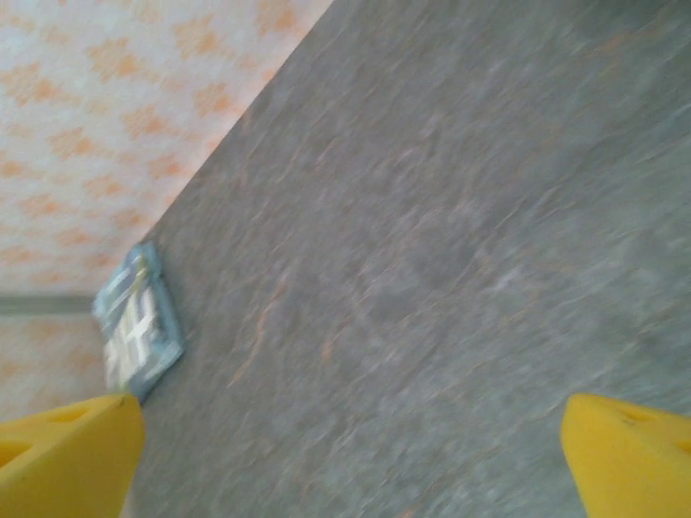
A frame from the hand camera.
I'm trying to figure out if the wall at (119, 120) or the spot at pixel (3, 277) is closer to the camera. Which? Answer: wall at (119, 120)
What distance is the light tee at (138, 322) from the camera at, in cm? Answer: 65.1
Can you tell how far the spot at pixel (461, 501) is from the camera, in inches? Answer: 13.5
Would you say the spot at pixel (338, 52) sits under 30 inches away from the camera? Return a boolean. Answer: True
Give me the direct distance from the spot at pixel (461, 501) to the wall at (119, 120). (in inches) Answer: 22.5
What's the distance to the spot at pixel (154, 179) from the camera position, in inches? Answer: 25.6
